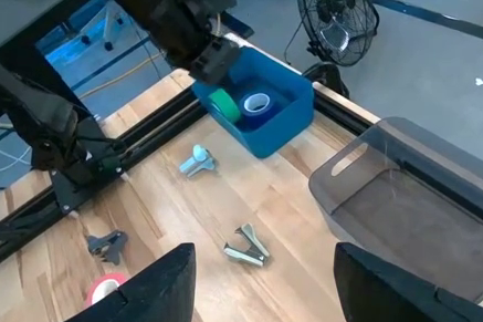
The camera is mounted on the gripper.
The grey bin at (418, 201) lies to the gripper's right.
The forward offset of the grey bin from the gripper's fingertips along the gripper's axis is 30 centimeters.
